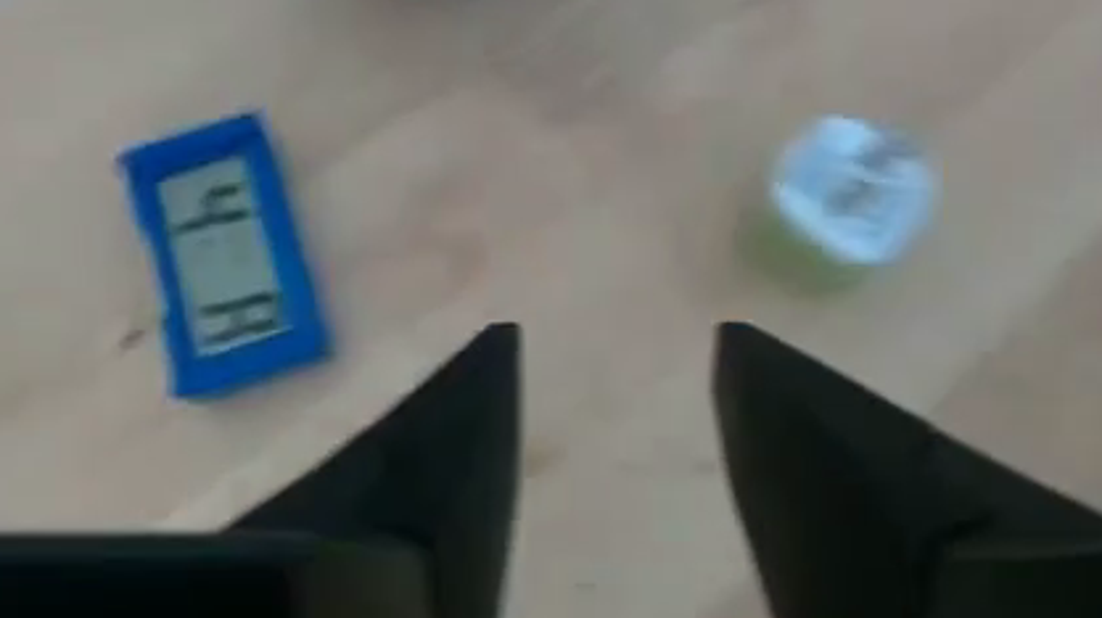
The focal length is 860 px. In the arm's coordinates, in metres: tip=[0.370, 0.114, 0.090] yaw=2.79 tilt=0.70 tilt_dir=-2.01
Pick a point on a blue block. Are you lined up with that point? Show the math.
Blue block: at (223, 254)
Where the gripper would land, going straight down: (546, 424)
Error right in the picture ≈ -0.078 m
Error up in the picture ≈ 0.039 m
Picture right, in the arm's axes = (cos(yaw), sin(yaw)) = (cos(2.79), sin(2.79)) = (-0.939, 0.344)
Picture up, in the arm's axes = (-sin(yaw), cos(yaw)) = (-0.344, -0.939)
Move = error right × picture right + error up × picture up = -0.078 × (-0.939, 0.344) + 0.039 × (-0.344, -0.939) = (0.060, -0.063) m
Goal = tip + move = (0.370, 0.114) + (0.060, -0.063) = (0.430, 0.051) m
Distance to move = √(0.060² + (-0.063)²) = 0.087 m
Lined up (within 0.02 m)? 0.087 ≥ 0.02, so no
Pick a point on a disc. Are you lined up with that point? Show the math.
Disc: at (849, 199)
Where the gripper would land, going straight down: (546, 424)
Error right in the picture ≈ 0.063 m
Error up in the picture ≈ 0.044 m
Picture right, in the arm's axes = (cos(yaw), sin(yaw)) = (cos(2.79), sin(2.79)) = (-0.939, 0.344)
Picture up, in the arm's axes = (-sin(yaw), cos(yaw)) = (-0.344, -0.939)
Move = error right × picture right + error up × picture up = 0.063 × (-0.939, 0.344) + 0.044 × (-0.344, -0.939) = (-0.074, -0.020) m
Goal = tip + move = (0.370, 0.114) + (-0.074, -0.020) = (0.296, 0.094) m
Distance to move = √((-0.074)² + (-0.020)²) = 0.077 m
Lined up (within 0.02 m)? 0.077 ≥ 0.02, so no
